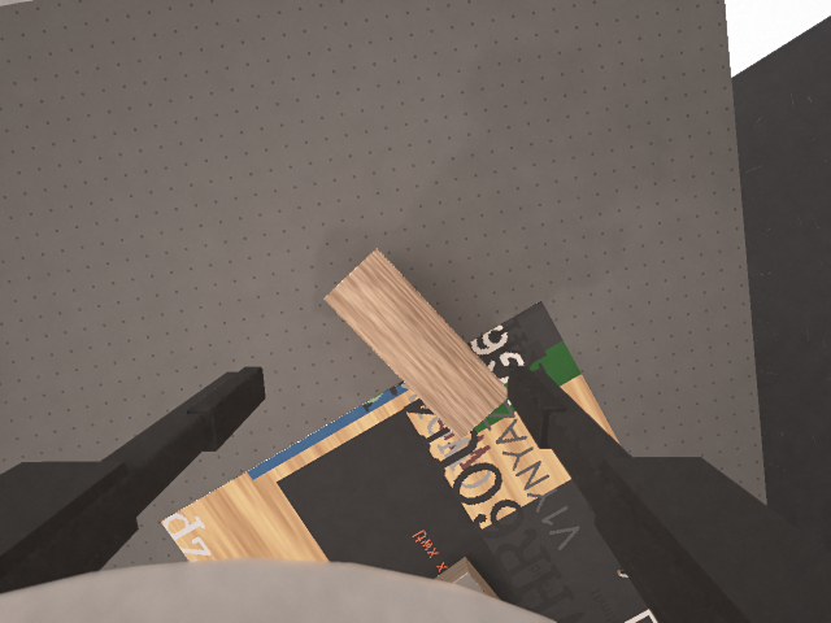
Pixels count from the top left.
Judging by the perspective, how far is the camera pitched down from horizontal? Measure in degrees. 84
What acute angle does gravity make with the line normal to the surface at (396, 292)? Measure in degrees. 0
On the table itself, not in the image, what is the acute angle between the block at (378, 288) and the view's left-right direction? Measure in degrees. 47
